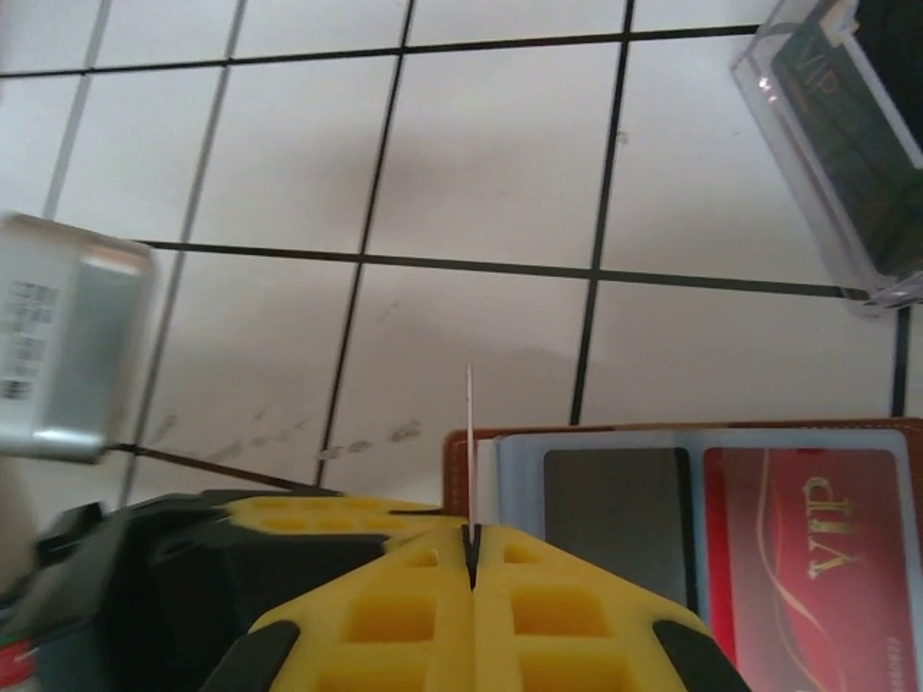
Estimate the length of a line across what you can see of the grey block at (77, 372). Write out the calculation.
True span ~ 4.3 cm
Endpoints: (77, 228), (77, 462)
Span in the image = 462 - 228 = 234 px
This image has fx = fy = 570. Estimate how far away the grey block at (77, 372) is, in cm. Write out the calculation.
Distance = focal length * true span / span in the image = 570 * 4.3 / 234 = 10.5 cm
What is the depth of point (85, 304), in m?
0.101
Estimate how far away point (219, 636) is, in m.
0.114
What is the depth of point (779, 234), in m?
0.198
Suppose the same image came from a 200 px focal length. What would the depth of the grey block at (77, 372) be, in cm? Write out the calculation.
Distance = focal length * true span / span in the image = 200 * 4.3 / 234 = 3.7 cm
